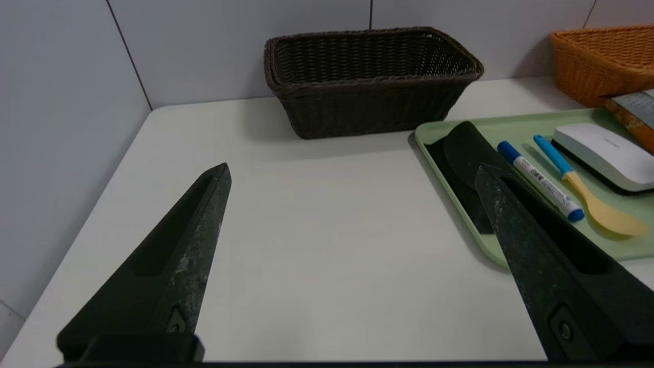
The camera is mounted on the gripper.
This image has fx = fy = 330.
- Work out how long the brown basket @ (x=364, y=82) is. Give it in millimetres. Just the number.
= 279
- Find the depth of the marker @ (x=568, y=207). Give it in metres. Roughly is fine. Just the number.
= 0.35
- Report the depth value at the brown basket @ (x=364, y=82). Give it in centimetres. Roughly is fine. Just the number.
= 41
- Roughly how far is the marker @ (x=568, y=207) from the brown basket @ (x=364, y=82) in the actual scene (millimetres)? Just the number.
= 269
